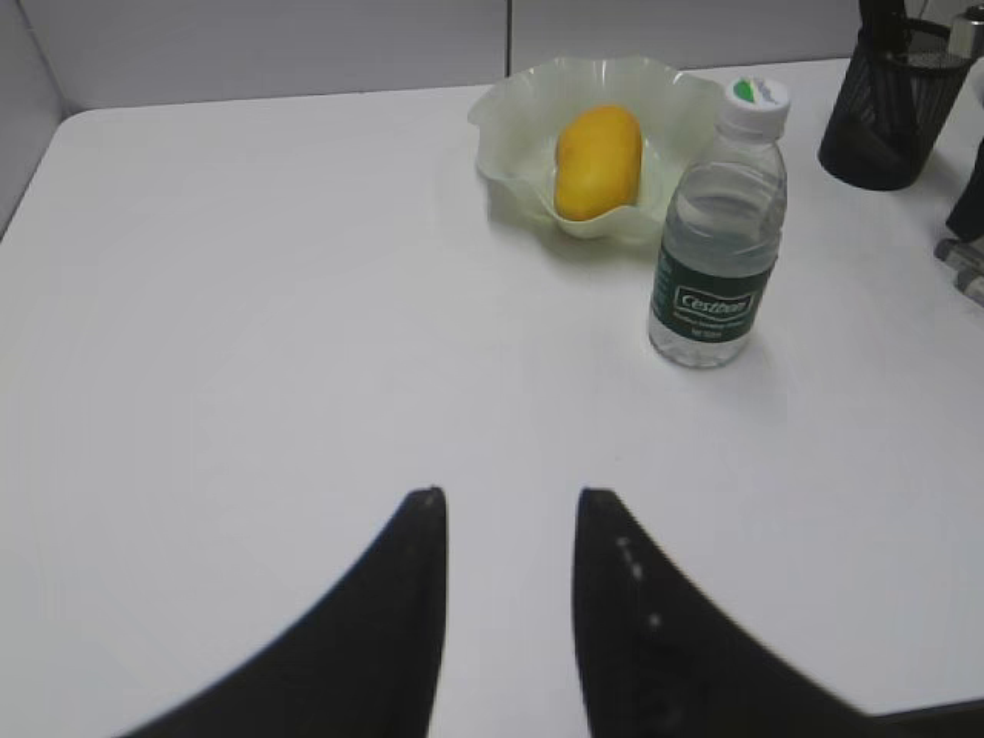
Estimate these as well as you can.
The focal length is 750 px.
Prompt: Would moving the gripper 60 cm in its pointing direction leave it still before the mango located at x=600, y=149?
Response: no

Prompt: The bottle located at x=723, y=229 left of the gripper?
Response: no

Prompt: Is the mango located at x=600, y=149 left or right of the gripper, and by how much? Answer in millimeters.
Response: 70 mm to the right

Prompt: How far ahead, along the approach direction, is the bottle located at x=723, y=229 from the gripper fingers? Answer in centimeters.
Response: around 28.3 cm

